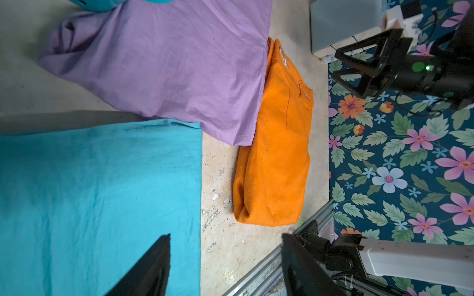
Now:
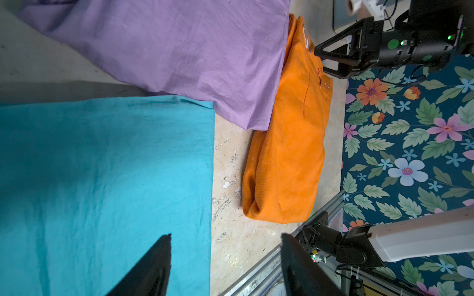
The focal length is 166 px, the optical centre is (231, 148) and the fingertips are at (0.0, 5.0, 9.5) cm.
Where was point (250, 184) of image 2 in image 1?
[240, 191]
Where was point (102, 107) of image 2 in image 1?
[103, 133]
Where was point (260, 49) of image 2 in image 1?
[242, 75]
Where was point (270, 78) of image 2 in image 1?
[252, 99]
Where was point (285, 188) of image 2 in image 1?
[273, 193]
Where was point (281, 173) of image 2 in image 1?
[268, 179]
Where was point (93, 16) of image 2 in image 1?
[98, 60]
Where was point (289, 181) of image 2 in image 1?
[277, 186]
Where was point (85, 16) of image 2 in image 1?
[91, 61]
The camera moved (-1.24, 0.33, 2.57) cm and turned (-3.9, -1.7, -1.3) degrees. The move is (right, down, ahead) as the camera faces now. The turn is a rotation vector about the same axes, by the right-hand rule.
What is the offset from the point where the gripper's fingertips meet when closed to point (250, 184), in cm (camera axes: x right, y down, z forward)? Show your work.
Match in image 1: (240, 191)
Lens distortion: small
Corrected for the turn = (240, 191) rotated by (3.9, 1.7, 1.3) degrees = (244, 179)
Disparity in x = 244 − 250 = -6 px, too small to triangulate
Estimated depth ≈ 26.8 cm
Right of the camera ≈ 3.2 cm
Down from the camera ≈ 5.5 cm
From the fingertips = (right, down, depth) − fingertips = (3.2, 5.5, 26.8) − (0.0, 5.0, 9.5) = (3.2, 0.5, 17.3) cm
Between the fingers? no
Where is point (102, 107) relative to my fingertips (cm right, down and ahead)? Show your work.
Match in image 1: (103, 133)
Lens distortion: small, but non-square pixels can throw off triangulation
Estimated depth ≈ 12.9 cm
Right of the camera ≈ -10.0 cm
Down from the camera ≈ -3.0 cm
From the fingertips = (right, down, depth) − fingertips = (-10.0, -3.0, 12.9) − (0.0, 5.0, 9.5) = (-10.0, -8.0, 3.4) cm
Between the fingers? no
